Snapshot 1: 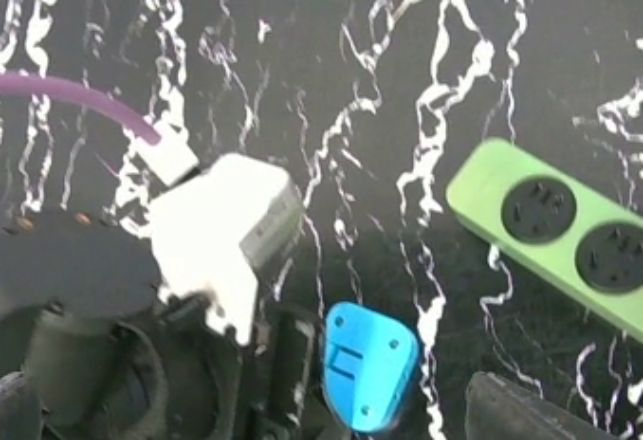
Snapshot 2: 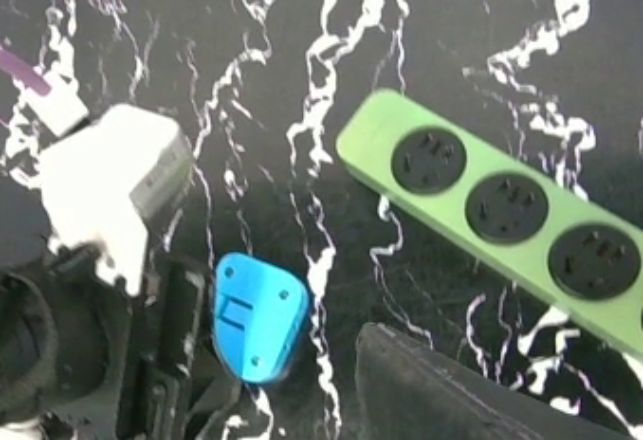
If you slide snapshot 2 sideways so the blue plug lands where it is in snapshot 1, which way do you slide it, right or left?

right

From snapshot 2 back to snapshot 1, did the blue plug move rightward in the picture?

yes

